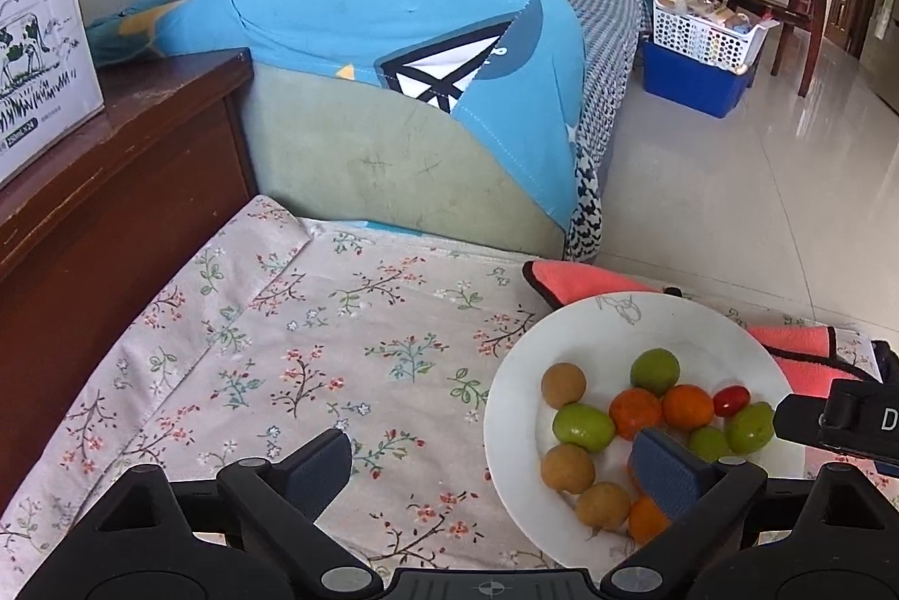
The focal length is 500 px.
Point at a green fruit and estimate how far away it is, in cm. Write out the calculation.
Location: (579, 424)
Edges: (555, 417), (614, 438)
Span in the image = √((614 - 555)² + (438 - 417)²) = 63 px
Physical span ≈ 3.6 cm
Depth = focal length · physical span / span in the image = 500 · 3.6 / 63 = 28.6 cm
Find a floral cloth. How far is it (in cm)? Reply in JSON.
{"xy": [295, 328], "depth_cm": 36.2}
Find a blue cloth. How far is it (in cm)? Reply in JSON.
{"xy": [361, 22], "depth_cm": 32.7}
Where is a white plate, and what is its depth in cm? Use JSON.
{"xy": [601, 334], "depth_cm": 33.4}
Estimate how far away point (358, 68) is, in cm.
35.3
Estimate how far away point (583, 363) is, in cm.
32.4
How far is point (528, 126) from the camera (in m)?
0.36
